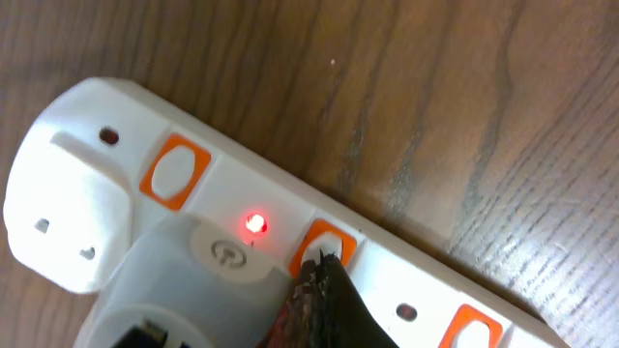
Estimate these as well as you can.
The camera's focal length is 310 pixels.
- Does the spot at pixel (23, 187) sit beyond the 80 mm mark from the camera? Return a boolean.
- true
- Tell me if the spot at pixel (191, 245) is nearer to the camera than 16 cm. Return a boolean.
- true
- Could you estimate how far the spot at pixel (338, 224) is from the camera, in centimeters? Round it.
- approximately 10 cm
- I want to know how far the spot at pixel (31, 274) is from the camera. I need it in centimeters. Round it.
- approximately 15 cm
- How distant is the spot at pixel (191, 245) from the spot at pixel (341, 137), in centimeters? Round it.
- approximately 6 cm
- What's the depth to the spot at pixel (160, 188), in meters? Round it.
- approximately 0.10 m
